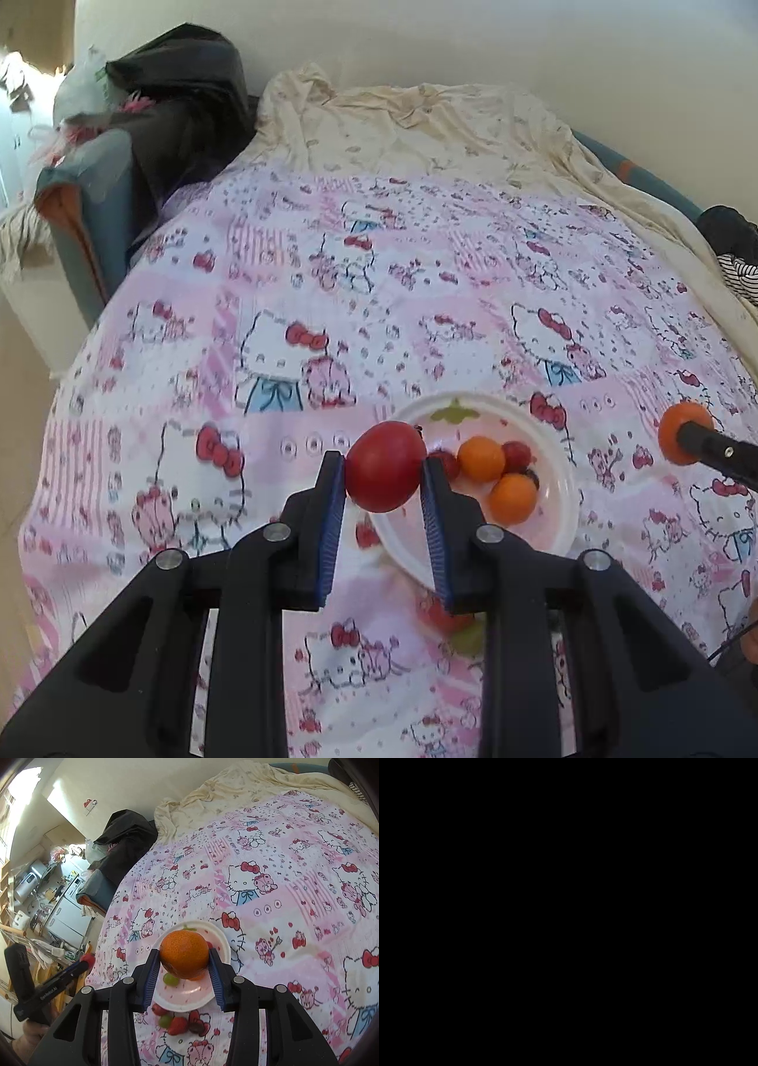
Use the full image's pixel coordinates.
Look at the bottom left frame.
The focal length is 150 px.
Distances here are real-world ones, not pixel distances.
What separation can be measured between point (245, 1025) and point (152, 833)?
126.8 centimetres

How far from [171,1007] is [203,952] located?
0.19 metres

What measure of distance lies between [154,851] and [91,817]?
1247 mm

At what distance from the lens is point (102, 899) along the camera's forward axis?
1.913 feet

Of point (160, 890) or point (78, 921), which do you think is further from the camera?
point (78, 921)

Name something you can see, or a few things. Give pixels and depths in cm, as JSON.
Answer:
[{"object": "red fruit", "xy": [160, 1009], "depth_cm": 23.4}, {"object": "plate", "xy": [225, 947], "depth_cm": 25.3}, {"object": "green grape", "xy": [171, 979], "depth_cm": 27.1}, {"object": "dark grape", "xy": [197, 1027], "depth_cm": 19.1}, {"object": "strawberry", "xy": [177, 1025], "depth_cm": 19.7}]

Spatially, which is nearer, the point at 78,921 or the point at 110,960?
the point at 110,960

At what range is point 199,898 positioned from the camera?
1.210ft

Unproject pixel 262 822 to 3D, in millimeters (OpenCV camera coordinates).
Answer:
(283, -334, 392)

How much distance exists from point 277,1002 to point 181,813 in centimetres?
133.8

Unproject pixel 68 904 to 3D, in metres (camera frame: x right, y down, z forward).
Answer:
(-2.086, -0.199, 2.037)

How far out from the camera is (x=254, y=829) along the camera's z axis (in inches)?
15.35

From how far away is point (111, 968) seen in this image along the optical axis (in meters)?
0.39

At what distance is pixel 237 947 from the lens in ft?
0.81

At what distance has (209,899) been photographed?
34.3 centimetres

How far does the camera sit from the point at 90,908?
2.703 ft

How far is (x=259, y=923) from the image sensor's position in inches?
9.43

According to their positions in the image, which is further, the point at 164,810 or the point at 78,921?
the point at 78,921
